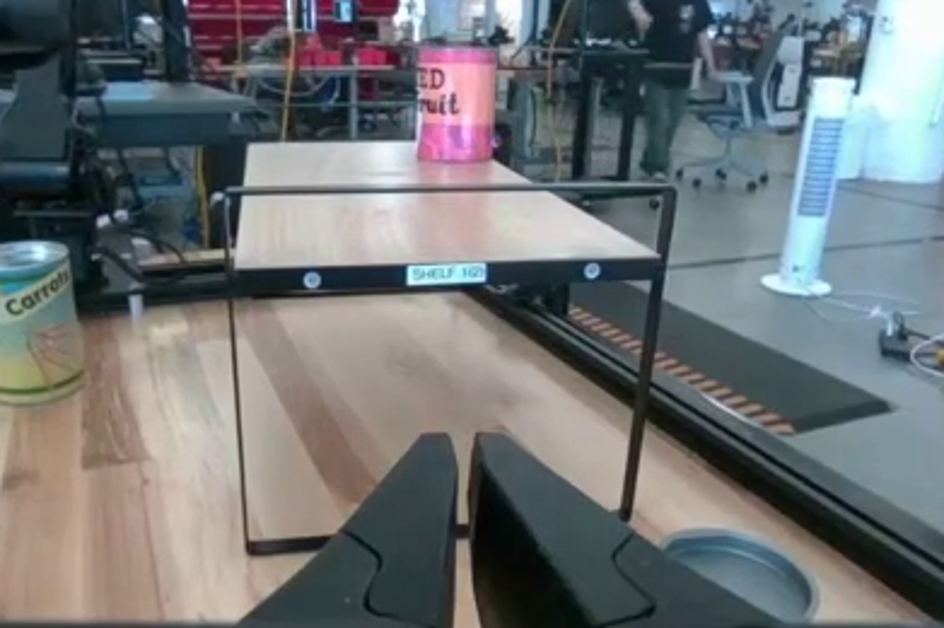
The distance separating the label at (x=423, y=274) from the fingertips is 245 mm.
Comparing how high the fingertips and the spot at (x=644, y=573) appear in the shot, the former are higher.
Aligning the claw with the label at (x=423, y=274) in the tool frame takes 3 mm to the right and 41 mm down.
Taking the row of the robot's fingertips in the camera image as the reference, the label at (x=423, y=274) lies above it.
